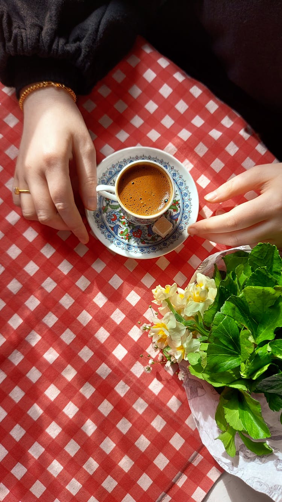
**Question:** Depth estimate for the gold bracelet at (41, 87), please. Reply in plain English.
**Answer:** The gold bracelet at (41, 87) sits about 47.7cm away.

**Question:** I'd like to know the width of the coffee cup at (141, 191). Reply in plain English.
**Answer:** Maybe 6.7cm.

**Question:** How wide is the saucer at (143, 234), so I know how far to open the claw? Reply in plain English.
**Answer:** Looks like 11.8cm.

**Question:** From the saucer at (143, 234), how far is the gold bracelet at (41, 87)? Reply in plain English.
**Answer:** About 18.5cm apart.

